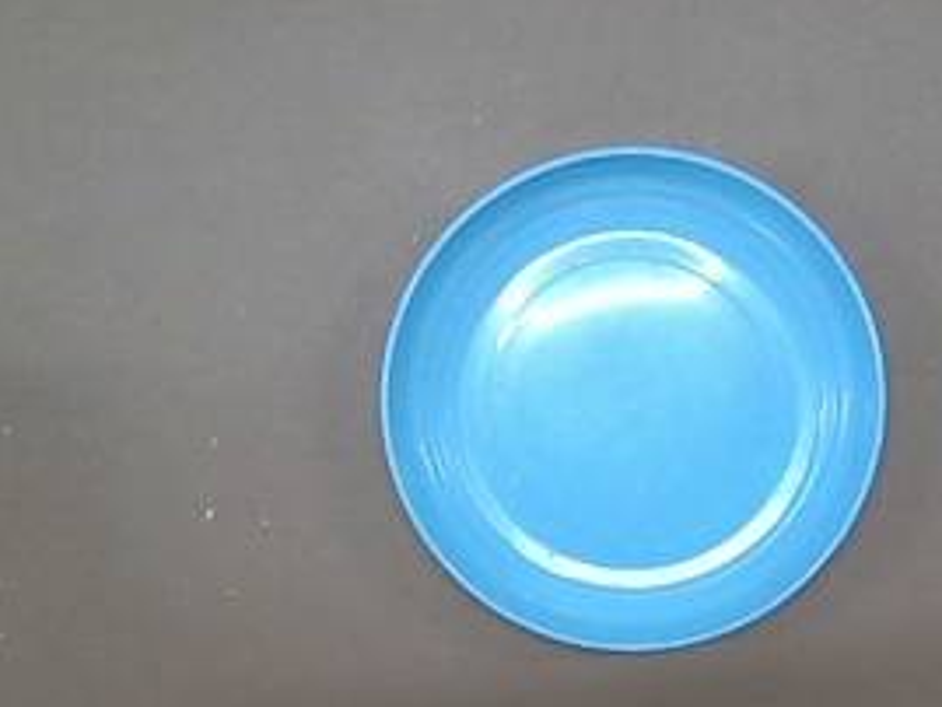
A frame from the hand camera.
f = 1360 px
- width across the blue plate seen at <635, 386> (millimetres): 198
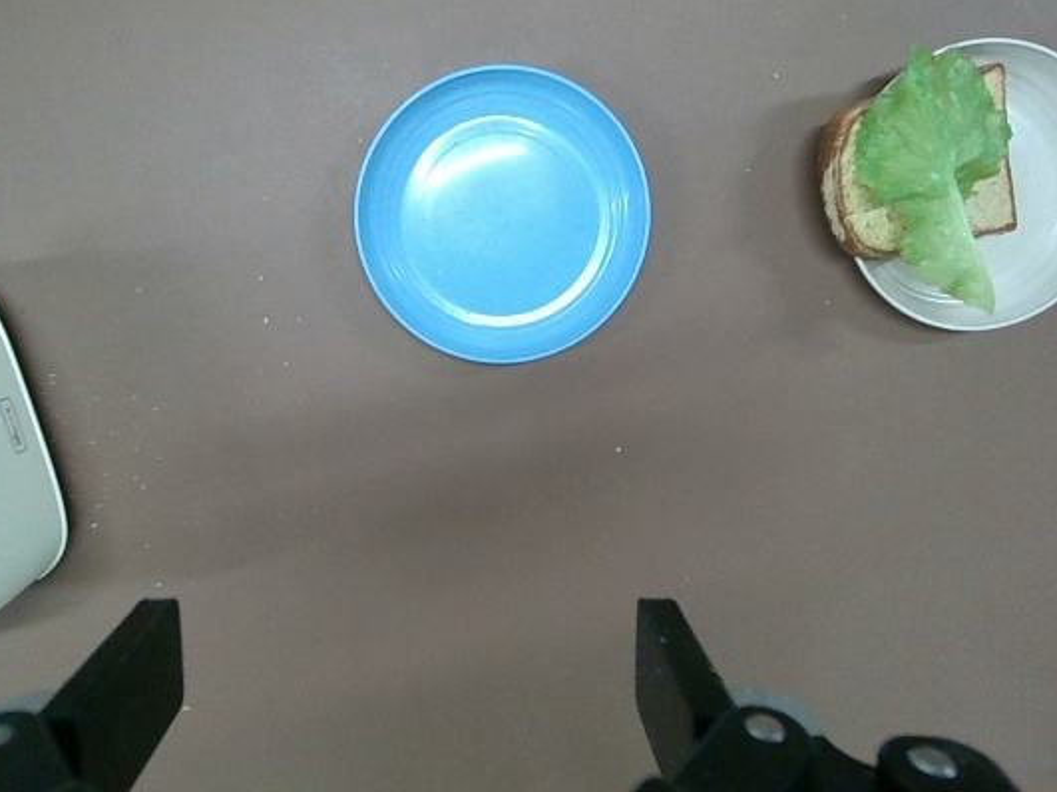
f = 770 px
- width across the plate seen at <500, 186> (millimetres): 198
